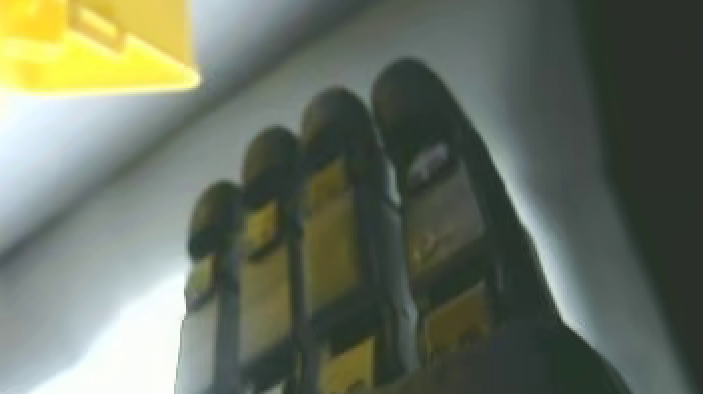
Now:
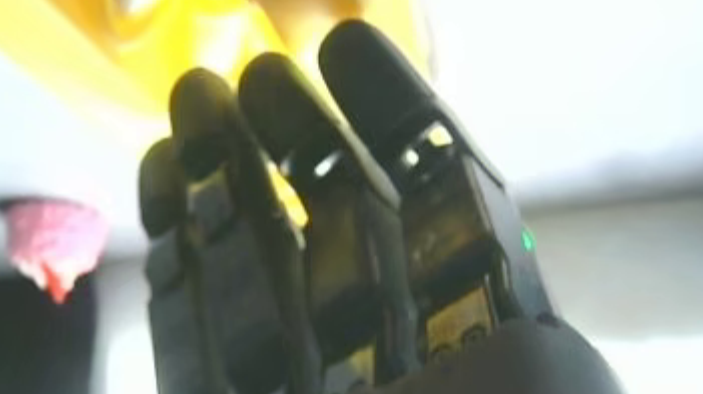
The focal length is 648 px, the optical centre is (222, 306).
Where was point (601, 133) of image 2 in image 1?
hidden
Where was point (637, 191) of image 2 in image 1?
[246, 53]
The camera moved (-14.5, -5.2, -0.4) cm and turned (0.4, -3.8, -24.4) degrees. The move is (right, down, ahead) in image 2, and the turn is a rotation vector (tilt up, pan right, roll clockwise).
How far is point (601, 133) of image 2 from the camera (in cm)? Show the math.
Same point in image 1: hidden, so can't triangulate
Depth ≈ 30.9 cm
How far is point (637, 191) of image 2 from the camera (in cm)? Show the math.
Same point in image 1: (246, 53)
Lens distortion: small
With the camera's turn undone = (246, 53) rotated by (-0.4, 3.8, 24.4) degrees = (390, 97)
Parallax in x = 390 - 637 = -247 px
Pixels from centre = 390 - 222 = 168 px
Depth = (focal length * move right - pixels from centre * move ahead) / parallax = (648 * (-14.5) - 168 * (-0.4)) / (-247) = (-9396 - (-67.2)) / (-247) = -9328.8 / (-247) = 37.8 cm
